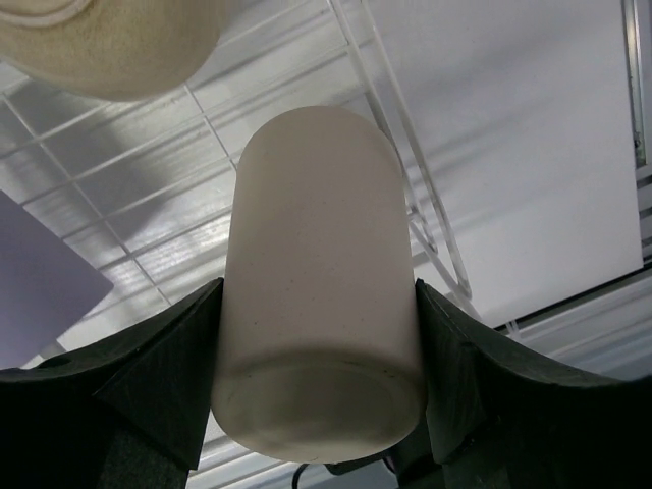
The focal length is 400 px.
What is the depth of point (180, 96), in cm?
24.9
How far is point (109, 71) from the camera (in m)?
0.159
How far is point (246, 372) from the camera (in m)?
0.101
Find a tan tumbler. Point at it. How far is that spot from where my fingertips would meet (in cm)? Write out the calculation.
Where the fingertips would meet: pixel (319, 292), depth ≈ 14.9 cm
Tan tumbler: pixel (320, 376), depth ≈ 10.3 cm
Ahead = object depth − fingertip depth = 10.3 − 14.9 = -4.6 cm
Right of the fingertips ≈ 0.2 cm
Down from the fingertips ≈ 1.6 cm
Distance = √(ahead² + right² + down²) = √((-4.6)² + 0.2² + 1.6²) = 4.9 cm
